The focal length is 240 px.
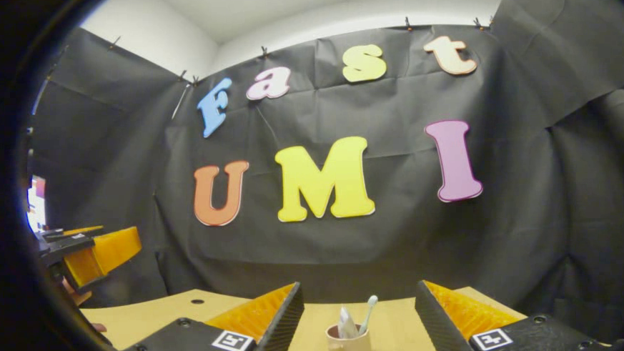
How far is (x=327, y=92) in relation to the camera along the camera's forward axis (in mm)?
946

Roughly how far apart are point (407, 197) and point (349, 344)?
1.770 ft

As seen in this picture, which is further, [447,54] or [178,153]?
[178,153]

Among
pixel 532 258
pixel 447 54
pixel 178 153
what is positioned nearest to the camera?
pixel 532 258

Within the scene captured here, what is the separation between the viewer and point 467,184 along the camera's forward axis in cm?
61.9

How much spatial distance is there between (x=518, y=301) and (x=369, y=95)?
1.110 metres

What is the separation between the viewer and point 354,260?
2.330ft

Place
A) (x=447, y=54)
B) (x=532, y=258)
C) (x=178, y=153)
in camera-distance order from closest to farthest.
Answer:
(x=532, y=258), (x=447, y=54), (x=178, y=153)

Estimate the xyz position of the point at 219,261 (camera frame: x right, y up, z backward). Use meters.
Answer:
(-0.419, -0.405, -0.878)

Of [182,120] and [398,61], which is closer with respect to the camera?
[398,61]

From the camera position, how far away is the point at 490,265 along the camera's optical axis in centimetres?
53.8

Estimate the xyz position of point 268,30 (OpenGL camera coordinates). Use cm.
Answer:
(-49.6, 150.9, -171.1)

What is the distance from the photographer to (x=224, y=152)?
1034 millimetres

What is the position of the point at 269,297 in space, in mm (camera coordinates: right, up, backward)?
(-31, -86, -126)

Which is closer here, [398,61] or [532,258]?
[532,258]

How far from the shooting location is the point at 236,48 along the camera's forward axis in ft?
5.829

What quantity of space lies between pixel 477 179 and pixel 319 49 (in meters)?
1.015

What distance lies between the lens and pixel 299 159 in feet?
2.925

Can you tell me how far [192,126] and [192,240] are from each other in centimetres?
69.1

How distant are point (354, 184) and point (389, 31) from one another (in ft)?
3.122

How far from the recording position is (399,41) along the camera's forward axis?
911 mm

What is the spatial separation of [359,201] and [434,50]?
0.876m

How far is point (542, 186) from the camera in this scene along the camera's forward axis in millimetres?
503
